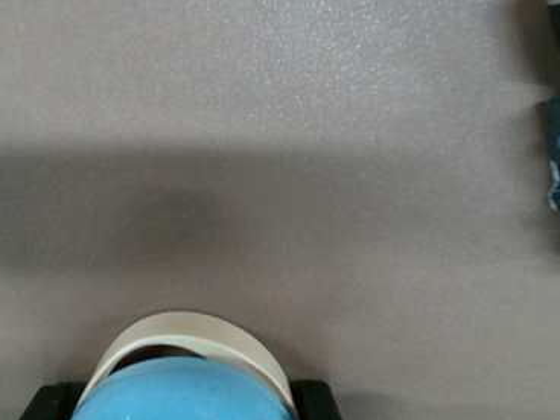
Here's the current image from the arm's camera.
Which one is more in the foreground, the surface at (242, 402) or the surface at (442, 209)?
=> the surface at (242, 402)
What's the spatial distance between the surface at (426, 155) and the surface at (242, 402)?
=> 70 millimeters
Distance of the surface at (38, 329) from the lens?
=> 145 millimeters
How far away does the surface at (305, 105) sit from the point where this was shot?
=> 138 millimeters
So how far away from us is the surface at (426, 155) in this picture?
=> 142 millimeters
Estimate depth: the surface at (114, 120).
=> 137 millimeters
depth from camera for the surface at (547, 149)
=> 142 millimeters
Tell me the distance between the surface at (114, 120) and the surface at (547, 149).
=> 101 millimeters
